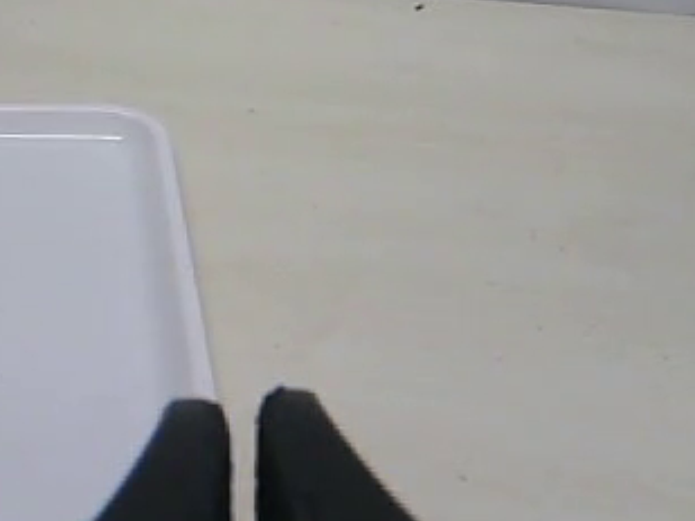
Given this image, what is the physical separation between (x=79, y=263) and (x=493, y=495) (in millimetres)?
184

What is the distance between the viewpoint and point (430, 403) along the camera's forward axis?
409 millimetres

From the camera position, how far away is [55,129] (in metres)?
0.514

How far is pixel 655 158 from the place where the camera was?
0.578 metres

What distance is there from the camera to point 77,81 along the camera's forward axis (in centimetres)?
56.6

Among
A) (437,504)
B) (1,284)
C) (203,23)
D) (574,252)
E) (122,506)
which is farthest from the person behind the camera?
(203,23)

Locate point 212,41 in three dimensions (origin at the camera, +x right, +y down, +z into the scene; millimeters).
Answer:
(-77, -125, 626)

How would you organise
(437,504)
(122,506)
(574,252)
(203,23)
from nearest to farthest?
(122,506) < (437,504) < (574,252) < (203,23)

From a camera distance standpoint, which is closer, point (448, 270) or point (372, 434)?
point (372, 434)

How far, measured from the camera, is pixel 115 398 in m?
0.384

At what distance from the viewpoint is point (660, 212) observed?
0.537 m

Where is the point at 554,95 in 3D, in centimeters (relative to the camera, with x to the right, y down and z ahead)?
(11.1, -9.0, 62.3)

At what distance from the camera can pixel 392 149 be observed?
0.552 m

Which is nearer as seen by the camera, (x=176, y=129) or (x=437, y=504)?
(x=437, y=504)

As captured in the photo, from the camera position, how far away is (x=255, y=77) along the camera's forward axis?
59.4cm

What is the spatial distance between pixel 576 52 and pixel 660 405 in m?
0.302

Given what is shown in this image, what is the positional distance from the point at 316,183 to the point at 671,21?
32.3cm

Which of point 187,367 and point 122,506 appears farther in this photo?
point 187,367

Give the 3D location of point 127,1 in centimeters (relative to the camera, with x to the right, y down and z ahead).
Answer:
(-13.2, -15.7, 65.3)

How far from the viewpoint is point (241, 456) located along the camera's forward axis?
11.9 cm

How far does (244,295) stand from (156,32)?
24.2 centimetres

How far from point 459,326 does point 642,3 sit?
1.219ft

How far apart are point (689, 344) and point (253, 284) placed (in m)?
0.172
